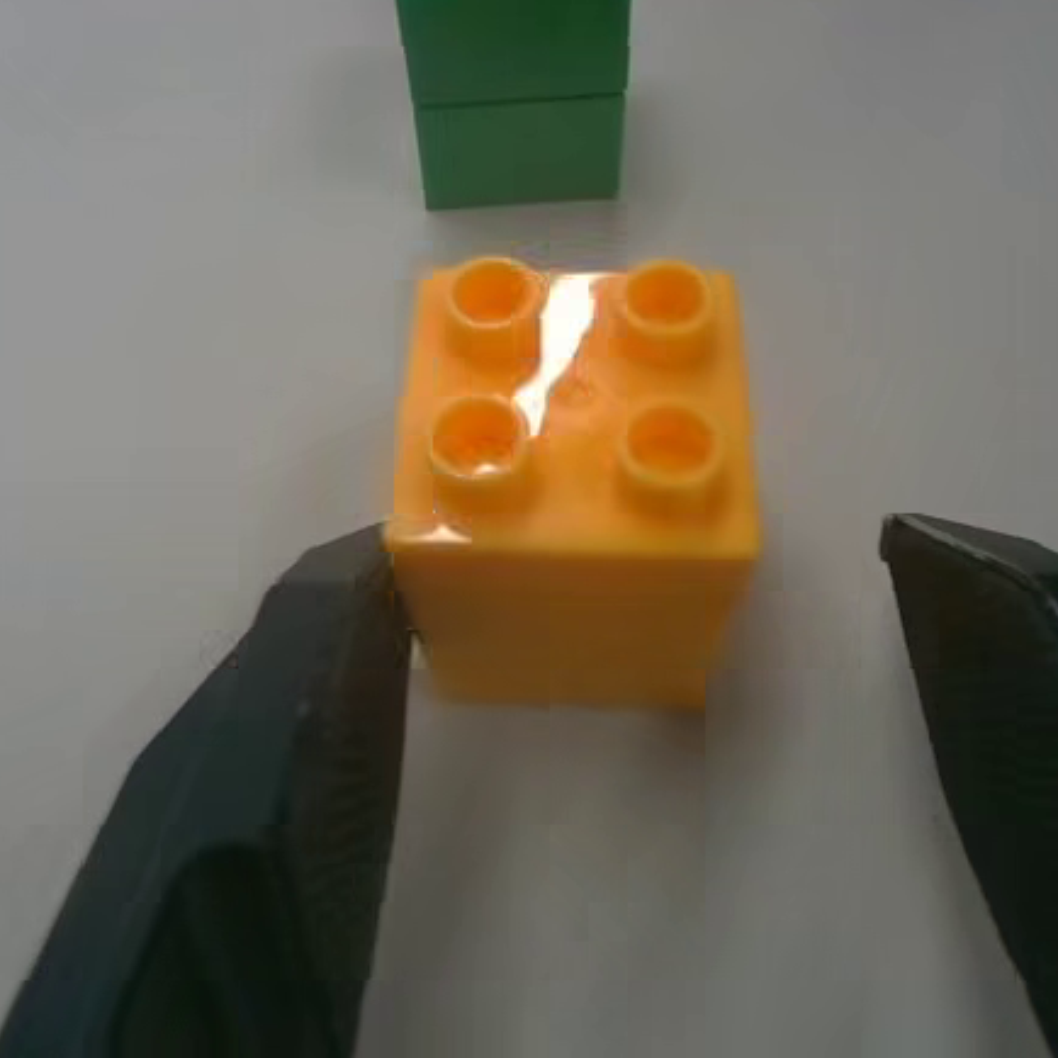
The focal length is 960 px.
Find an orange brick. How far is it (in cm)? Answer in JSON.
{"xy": [575, 529], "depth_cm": 8.0}
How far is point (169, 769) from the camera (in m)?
0.062
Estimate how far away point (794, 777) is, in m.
0.099
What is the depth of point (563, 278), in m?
0.094
